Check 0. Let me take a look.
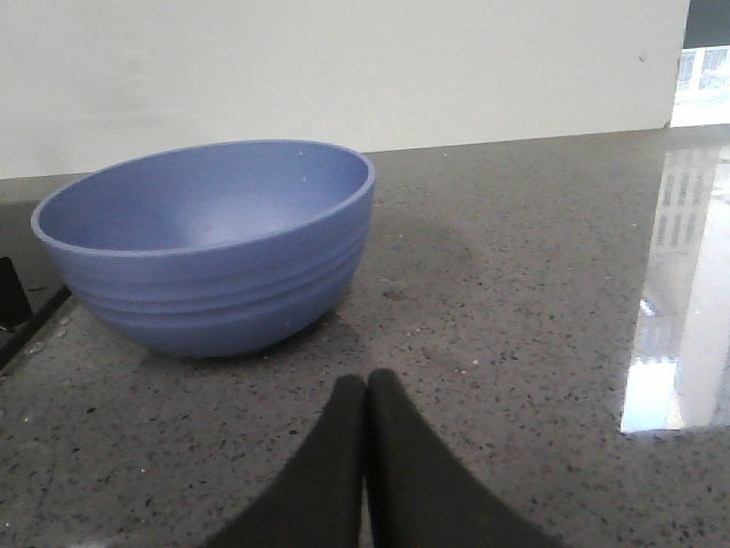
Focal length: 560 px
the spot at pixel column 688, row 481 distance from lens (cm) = 18.1
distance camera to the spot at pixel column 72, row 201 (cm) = 26.4
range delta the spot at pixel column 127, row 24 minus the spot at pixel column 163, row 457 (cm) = 30.6
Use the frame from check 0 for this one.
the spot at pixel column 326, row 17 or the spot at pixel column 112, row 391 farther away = spot at pixel column 326, row 17
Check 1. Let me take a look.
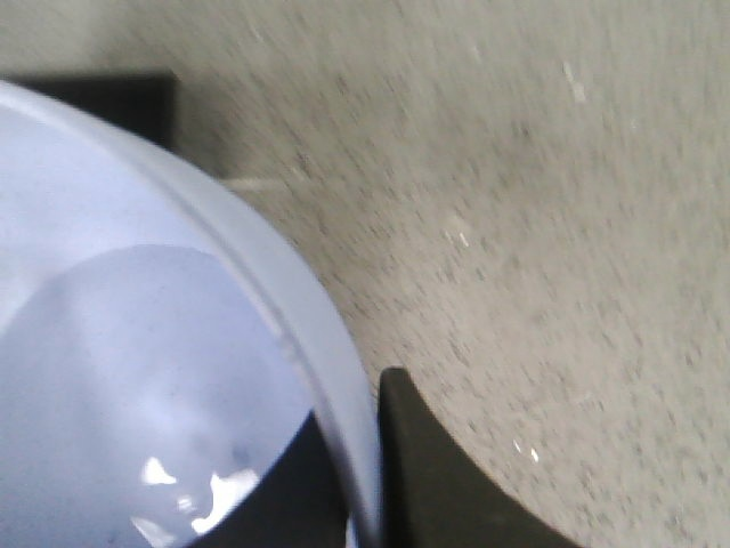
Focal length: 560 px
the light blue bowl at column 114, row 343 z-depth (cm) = 14.3
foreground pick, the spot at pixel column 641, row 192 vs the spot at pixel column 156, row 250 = spot at pixel column 156, row 250
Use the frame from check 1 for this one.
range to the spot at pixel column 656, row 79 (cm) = 25.9
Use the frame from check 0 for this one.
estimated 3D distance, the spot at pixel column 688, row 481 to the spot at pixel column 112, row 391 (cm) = 22.4
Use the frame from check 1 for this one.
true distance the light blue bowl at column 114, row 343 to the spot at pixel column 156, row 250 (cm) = 2.7
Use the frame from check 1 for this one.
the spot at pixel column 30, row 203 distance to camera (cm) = 12.5
